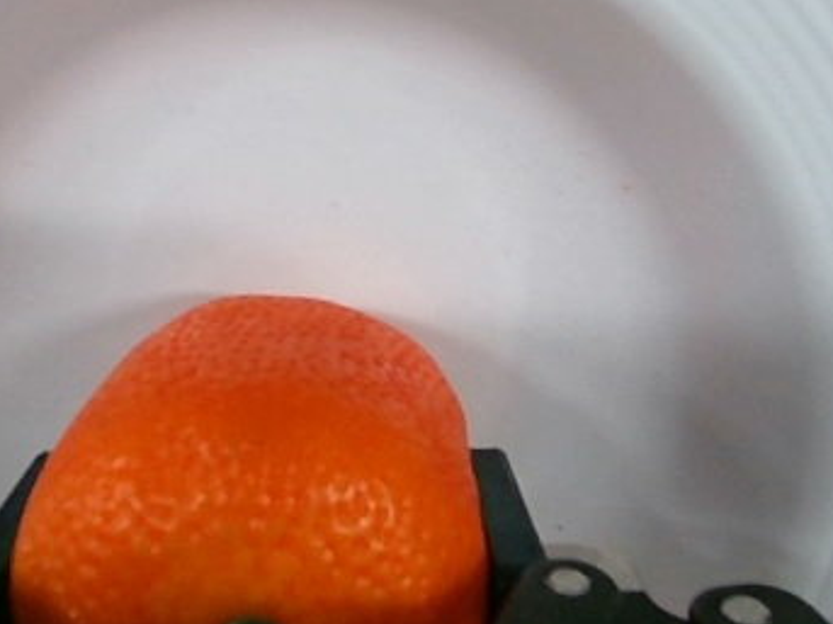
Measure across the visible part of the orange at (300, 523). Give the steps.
Real size ~ 5.8 cm
Edge pixels: (23, 523), (479, 523)
Size in the image = 479 - 23 = 456 px
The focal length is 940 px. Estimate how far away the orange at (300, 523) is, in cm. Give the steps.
Depth = focal length * real size / size in the image = 940 * 5.8 / 456 = 12.0 cm
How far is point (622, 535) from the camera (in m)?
0.162
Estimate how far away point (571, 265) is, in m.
0.158
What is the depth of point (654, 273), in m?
0.154
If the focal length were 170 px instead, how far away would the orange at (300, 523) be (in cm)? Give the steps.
Depth = focal length * real size / size in the image = 170 * 5.8 / 456 = 2.2 cm
